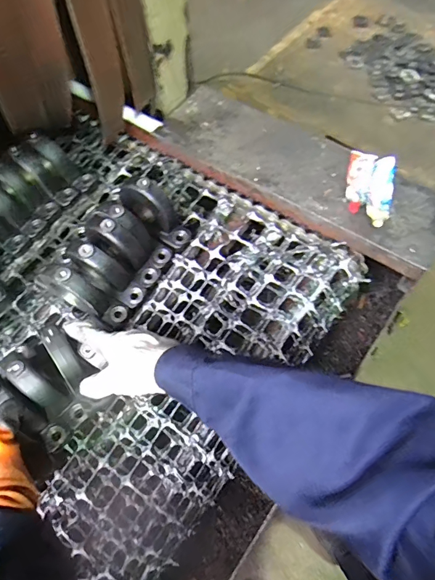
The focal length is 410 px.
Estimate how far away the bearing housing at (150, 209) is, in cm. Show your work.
Endpoints: (127, 182), (185, 245)
True size ≈ 13.1 cm
Size in the image = √((185 - 127)² + (245 - 182)²) = 86 px
Depth = focal length · true size / size in the image = 410 · 13.1 / 86 = 62.5 cm
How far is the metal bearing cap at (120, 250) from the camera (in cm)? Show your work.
Endpoints: (95, 213), (146, 263)
True size ≈ 10.6 cm
Size in the image = √((146 - 95)² + (263 - 213)²) = 71 px
Depth = focal length · true size / size in the image = 410 · 10.6 / 71 = 61.2 cm
